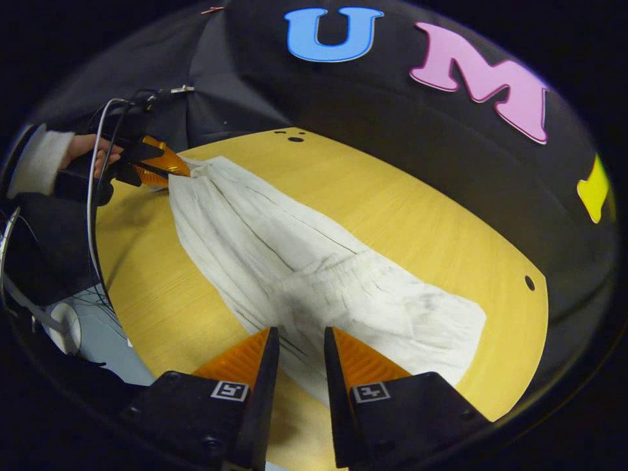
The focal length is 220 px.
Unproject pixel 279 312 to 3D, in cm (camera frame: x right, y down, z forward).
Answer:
(-3.5, 9.0, 19.9)

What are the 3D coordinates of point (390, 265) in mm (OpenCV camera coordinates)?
(104, 45, 269)

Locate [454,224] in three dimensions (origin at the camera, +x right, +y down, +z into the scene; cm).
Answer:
(33.3, -3.3, 41.3)

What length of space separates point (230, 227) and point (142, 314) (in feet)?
0.585

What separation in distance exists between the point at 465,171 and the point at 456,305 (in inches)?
16.80

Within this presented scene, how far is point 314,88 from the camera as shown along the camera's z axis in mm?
524

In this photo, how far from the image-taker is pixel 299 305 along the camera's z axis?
205 millimetres

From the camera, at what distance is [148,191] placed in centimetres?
33.2

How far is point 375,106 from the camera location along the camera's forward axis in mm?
467

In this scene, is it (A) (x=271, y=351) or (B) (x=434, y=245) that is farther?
(B) (x=434, y=245)

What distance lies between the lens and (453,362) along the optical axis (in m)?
0.167

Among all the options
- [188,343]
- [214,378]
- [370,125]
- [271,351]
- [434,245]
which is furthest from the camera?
[370,125]

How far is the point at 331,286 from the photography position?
0.740ft

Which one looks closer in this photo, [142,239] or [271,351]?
[271,351]

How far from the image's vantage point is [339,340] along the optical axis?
0.401 feet

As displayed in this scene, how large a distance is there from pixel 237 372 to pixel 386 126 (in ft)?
2.138

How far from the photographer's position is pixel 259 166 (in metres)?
0.451

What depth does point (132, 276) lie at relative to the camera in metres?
0.196

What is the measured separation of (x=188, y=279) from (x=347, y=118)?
2.099 ft

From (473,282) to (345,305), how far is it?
0.267 meters

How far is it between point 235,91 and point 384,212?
2.791ft

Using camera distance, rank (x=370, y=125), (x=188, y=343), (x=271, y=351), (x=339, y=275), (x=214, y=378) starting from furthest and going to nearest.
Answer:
1. (x=370, y=125)
2. (x=339, y=275)
3. (x=188, y=343)
4. (x=271, y=351)
5. (x=214, y=378)

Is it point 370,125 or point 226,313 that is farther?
point 370,125
